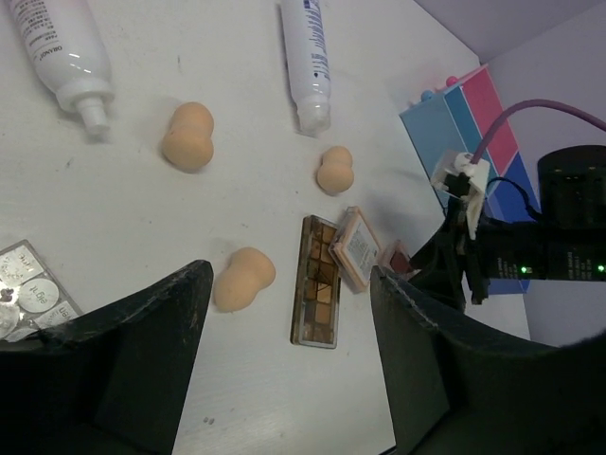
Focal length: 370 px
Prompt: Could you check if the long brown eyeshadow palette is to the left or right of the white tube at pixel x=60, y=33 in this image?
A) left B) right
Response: B

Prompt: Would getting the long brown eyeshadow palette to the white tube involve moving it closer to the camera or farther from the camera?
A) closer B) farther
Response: A

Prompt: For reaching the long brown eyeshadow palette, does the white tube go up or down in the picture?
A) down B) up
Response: A

